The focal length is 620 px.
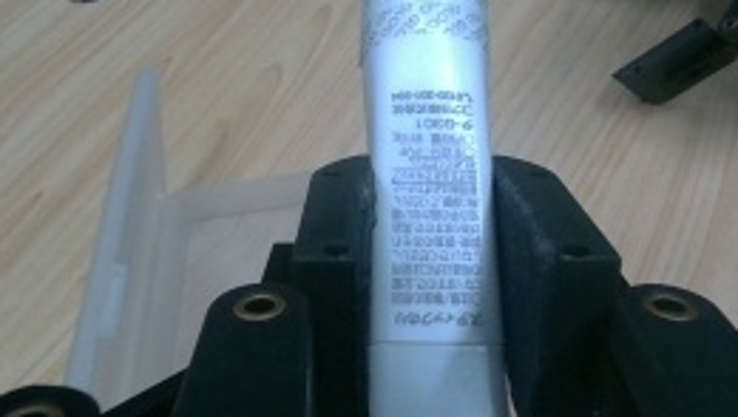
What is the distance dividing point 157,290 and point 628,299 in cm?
21.3

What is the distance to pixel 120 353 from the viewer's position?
0.567 ft

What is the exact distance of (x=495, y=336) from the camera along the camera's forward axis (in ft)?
0.285

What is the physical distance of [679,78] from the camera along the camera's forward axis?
9.33 inches

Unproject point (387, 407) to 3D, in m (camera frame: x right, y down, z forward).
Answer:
(0.002, 0.027, 0.083)

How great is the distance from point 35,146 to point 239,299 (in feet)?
0.937

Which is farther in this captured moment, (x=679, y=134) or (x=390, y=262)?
(x=679, y=134)

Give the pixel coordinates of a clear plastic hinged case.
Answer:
[143, 234]

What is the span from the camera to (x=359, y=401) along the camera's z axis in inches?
3.16

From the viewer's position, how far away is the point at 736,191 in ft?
0.754

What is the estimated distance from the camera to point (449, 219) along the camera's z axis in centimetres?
9.3

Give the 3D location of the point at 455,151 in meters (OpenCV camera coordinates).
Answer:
(0.014, -0.009, 0.097)

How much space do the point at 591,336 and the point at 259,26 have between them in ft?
0.965

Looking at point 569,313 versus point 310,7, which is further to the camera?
point 310,7

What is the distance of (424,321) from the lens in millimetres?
87

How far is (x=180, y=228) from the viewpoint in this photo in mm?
262

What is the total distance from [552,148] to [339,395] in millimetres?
199

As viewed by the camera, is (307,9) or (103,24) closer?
(307,9)
